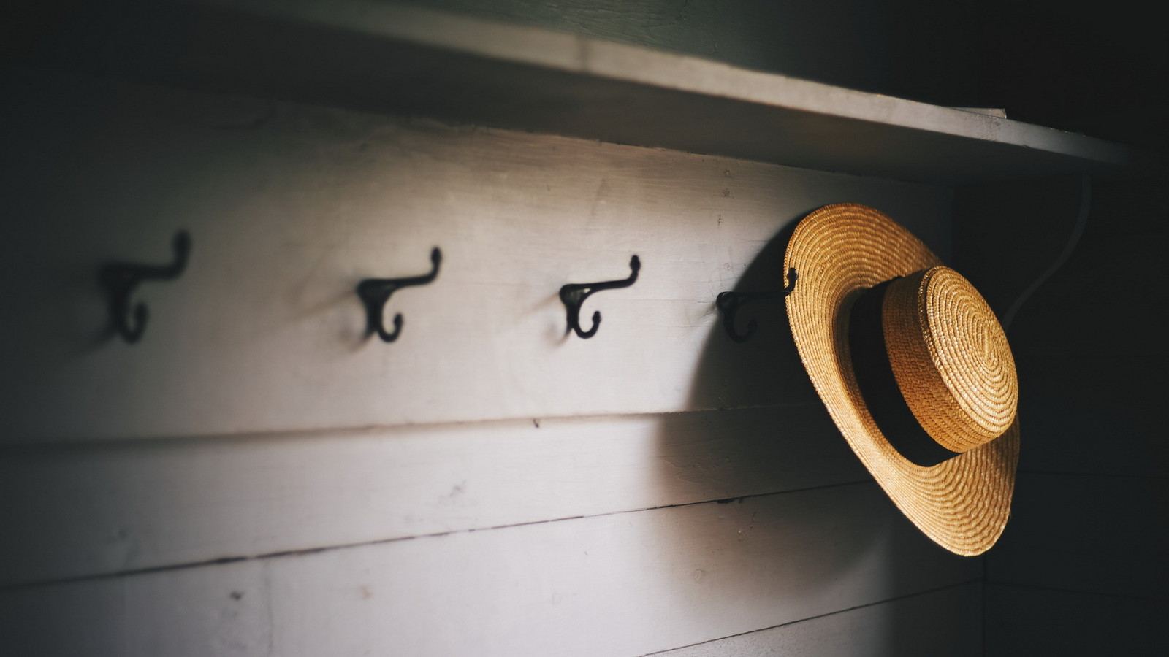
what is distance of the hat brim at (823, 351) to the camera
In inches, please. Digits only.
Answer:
33.7
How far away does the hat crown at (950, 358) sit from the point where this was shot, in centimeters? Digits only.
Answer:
83.8
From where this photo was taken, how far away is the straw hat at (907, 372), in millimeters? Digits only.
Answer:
846
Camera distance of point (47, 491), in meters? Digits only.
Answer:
0.644
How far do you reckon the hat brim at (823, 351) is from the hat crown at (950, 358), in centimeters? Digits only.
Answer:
10.5
